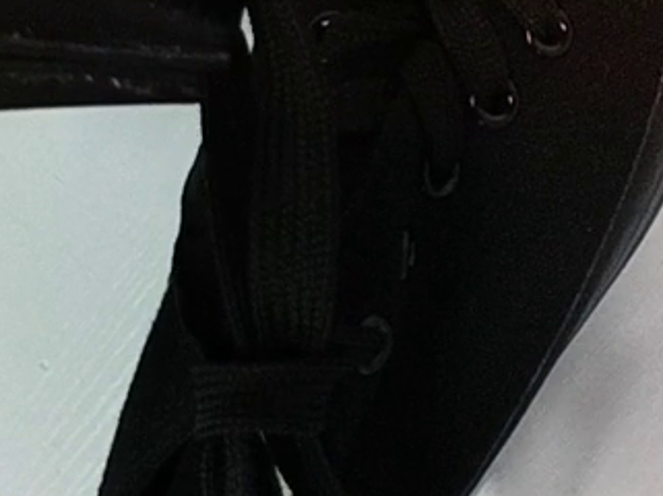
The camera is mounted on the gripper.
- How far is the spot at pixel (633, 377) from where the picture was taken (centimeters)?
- about 14.3cm
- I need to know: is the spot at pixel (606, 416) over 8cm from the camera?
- yes
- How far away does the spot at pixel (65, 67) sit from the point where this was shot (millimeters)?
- about 77mm
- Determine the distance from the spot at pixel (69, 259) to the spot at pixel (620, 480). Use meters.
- about 0.158m
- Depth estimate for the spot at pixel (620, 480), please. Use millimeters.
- about 142mm
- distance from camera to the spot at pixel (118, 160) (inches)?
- about 7.6in
